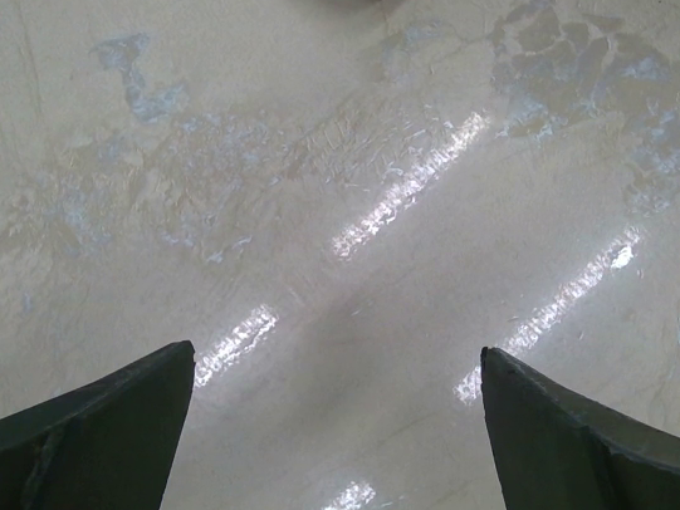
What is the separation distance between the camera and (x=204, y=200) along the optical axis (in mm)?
282

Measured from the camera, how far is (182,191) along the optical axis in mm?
283

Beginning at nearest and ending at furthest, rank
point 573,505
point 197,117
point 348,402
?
point 573,505, point 348,402, point 197,117

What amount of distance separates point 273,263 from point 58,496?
7.83 inches

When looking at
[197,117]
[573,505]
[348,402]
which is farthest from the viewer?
[197,117]

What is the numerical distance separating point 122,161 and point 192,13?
0.10 m

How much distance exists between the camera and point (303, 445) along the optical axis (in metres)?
0.27

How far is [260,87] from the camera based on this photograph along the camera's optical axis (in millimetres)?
288

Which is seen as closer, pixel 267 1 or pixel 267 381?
pixel 267 381

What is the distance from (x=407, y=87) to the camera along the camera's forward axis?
0.28 meters

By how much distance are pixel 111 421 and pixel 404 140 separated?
0.22 meters

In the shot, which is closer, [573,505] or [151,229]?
[573,505]

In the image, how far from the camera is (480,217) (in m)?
0.28

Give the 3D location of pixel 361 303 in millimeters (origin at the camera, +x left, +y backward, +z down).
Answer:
(-12, -272, 27)

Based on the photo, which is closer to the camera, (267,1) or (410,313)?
(410,313)

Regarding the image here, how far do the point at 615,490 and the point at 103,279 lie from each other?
274 mm

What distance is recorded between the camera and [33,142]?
29.0 centimetres

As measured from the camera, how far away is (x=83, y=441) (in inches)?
3.49

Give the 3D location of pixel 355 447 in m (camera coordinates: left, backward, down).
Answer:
(-0.008, -0.264, 0.106)

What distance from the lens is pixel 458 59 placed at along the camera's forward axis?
28.6 cm

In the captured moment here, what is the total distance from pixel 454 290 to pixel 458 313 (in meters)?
0.01

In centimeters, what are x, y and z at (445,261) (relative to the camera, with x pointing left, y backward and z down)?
(-5.9, -27.3, 0.4)

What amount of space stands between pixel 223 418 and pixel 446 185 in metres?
0.18
